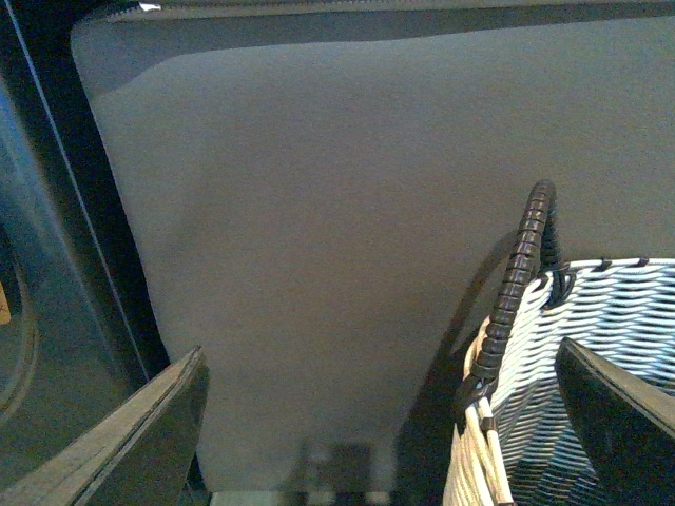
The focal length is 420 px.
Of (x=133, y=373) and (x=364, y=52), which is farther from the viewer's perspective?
(x=133, y=373)

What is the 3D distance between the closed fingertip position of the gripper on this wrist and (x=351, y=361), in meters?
0.301

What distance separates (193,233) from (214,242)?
1.7 cm

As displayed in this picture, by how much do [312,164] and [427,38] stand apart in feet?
0.344

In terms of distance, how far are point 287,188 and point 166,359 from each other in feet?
0.789

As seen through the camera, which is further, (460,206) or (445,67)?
(460,206)

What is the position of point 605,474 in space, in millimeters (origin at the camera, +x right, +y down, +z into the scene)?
(55, 44, 85)

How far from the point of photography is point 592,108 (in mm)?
265

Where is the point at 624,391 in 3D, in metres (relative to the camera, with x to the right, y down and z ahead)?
(0.054, 0.025, 0.078)

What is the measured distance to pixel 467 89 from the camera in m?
0.260

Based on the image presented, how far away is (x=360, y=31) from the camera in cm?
24.4

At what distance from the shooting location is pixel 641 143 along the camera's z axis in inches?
10.92

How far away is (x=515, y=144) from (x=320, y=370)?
258mm

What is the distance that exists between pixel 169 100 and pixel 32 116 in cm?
8.7

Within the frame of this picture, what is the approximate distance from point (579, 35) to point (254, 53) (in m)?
0.191

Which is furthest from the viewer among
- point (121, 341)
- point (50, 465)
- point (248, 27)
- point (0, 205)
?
point (121, 341)

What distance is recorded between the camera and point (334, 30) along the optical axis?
0.799ft

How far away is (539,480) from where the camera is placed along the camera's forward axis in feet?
1.642

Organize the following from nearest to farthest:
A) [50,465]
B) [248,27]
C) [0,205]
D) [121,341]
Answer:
[50,465] → [248,27] → [0,205] → [121,341]

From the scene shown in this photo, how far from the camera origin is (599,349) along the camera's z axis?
0.378m

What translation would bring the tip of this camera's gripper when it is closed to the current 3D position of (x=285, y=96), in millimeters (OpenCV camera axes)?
(-41, -124, 163)

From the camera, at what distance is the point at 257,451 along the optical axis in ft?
1.563

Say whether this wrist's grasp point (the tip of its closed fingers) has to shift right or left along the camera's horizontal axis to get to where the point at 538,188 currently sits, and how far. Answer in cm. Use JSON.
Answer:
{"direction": "right", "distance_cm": 9.9}

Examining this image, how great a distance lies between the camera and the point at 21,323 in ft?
1.134

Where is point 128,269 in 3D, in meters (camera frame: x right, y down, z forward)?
(-0.178, 0.010, 0.355)

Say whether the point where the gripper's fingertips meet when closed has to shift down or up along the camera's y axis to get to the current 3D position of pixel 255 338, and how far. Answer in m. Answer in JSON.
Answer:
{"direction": "down", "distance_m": 0.051}
